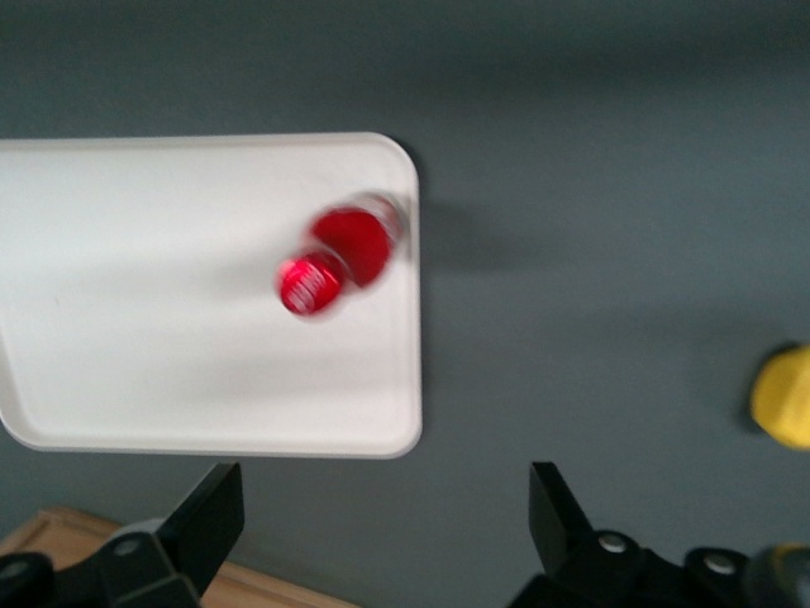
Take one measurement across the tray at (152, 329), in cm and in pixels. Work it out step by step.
True span ≈ 27.7 cm
Edge pixels: (211, 137), (211, 454)
Span in pixels = 454 - 137 = 317 px
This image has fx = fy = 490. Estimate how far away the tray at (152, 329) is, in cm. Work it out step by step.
Depth = focal length · true span / span in pixels = 490 · 27.7 / 317 = 42.8 cm
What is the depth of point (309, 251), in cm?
20.9
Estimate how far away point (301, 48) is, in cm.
34.2
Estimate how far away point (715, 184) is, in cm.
35.7
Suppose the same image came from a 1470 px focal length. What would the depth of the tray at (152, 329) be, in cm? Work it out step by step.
Depth = focal length · true span / span in pixels = 1470 · 27.7 / 317 = 128.5 cm
